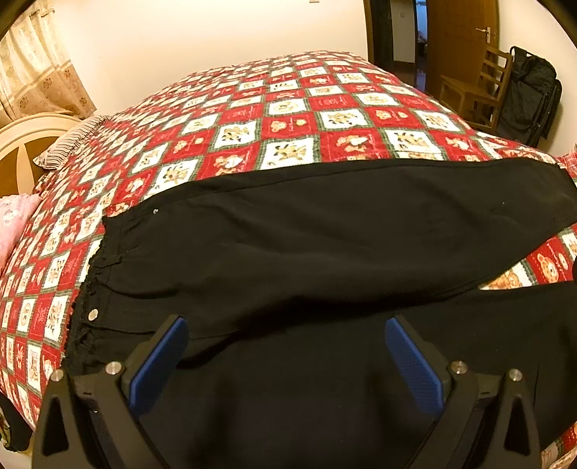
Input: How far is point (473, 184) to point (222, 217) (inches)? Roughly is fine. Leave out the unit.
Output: 12
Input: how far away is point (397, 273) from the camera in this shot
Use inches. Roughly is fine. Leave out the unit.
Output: 7
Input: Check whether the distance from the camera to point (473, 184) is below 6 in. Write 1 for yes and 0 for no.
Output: 0
